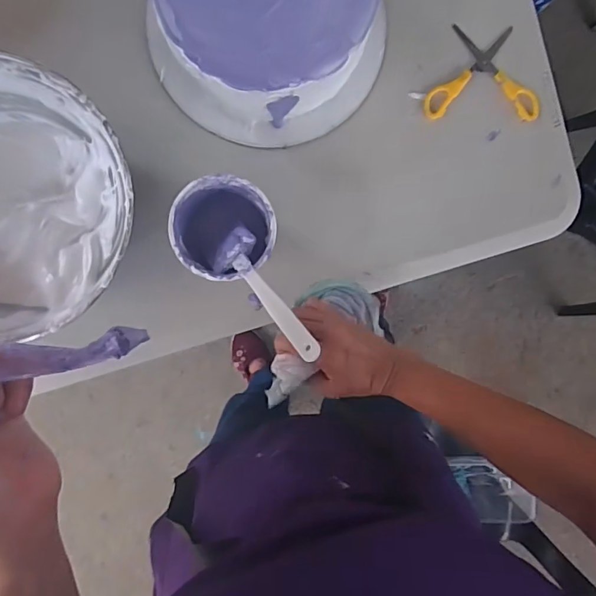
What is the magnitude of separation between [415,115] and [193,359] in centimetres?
85.9

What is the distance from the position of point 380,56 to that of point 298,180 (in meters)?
0.15

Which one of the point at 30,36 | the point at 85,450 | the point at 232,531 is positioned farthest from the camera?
the point at 85,450

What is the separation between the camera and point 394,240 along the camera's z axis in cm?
52.3

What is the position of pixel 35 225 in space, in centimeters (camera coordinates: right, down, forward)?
(-25.6, -7.1, 46.2)

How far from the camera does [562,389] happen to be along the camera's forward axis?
1.24 metres

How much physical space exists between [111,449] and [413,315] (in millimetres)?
837

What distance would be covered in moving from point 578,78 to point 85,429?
1557 mm

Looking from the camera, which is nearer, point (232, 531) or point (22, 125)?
point (232, 531)

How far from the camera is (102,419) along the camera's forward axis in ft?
3.82

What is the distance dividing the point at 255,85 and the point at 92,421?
1.00 meters

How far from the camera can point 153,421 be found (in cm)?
119.8

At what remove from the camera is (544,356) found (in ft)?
4.14

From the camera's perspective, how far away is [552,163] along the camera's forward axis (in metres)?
0.51

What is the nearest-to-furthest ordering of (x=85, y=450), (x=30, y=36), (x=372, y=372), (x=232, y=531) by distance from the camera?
(x=232, y=531) → (x=372, y=372) → (x=30, y=36) → (x=85, y=450)

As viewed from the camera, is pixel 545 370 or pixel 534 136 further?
pixel 545 370

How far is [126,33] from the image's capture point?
50.8cm

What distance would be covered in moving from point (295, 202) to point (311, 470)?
303 millimetres

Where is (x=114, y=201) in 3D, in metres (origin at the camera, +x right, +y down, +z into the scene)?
(-0.182, -0.096, 0.469)

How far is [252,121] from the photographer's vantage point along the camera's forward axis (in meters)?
0.49

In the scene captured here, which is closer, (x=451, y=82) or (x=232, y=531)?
(x=232, y=531)

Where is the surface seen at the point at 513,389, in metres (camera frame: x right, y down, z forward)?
(0.558, 0.237, 1.226)

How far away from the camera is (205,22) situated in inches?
16.20
